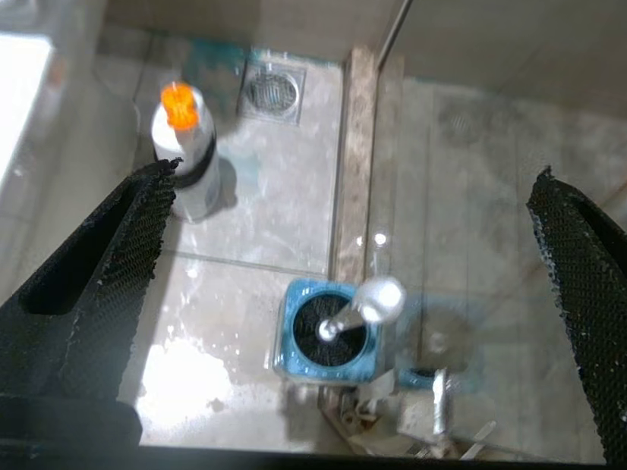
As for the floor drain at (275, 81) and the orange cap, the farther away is the floor drain.
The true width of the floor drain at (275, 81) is 96 millimeters.
